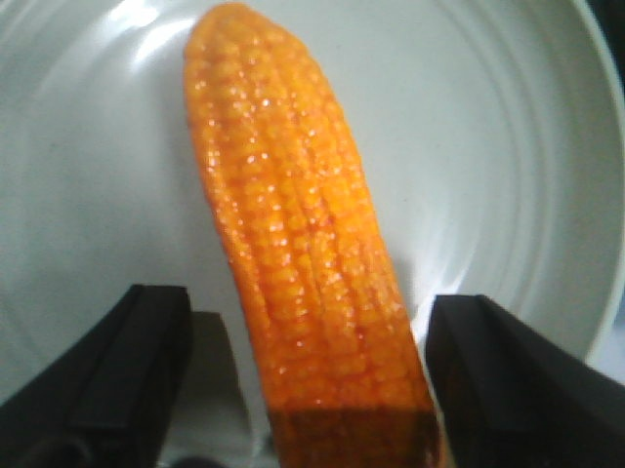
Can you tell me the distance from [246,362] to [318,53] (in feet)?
0.313

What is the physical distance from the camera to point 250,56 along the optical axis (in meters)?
0.113

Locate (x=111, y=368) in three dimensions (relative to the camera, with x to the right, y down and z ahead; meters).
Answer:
(-0.034, 0.026, 0.082)

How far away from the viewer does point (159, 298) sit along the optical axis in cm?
10.2

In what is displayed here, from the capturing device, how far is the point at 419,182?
0.150 m

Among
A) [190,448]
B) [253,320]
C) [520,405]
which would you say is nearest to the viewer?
[520,405]

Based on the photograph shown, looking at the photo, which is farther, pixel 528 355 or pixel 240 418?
pixel 240 418

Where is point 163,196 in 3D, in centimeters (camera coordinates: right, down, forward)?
(-4.4, -0.5, 14.0)

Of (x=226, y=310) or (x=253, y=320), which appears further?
(x=226, y=310)

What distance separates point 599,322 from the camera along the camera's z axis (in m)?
0.131

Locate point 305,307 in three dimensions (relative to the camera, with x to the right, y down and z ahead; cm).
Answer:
(-0.2, 2.1, 10.5)

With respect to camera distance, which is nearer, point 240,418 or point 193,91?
point 193,91

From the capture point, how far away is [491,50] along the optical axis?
150 mm

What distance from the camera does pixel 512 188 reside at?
14.9 cm

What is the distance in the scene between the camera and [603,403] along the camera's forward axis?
0.071 meters

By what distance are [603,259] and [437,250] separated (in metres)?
0.044

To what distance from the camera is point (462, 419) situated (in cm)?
8.7

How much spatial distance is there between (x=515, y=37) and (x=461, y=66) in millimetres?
17

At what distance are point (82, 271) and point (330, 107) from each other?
8.4 centimetres

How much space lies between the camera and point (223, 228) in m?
0.107

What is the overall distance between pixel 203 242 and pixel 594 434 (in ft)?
0.345

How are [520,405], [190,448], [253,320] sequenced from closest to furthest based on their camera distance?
[520,405] < [253,320] < [190,448]

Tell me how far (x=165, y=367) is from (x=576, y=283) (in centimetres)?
11.2
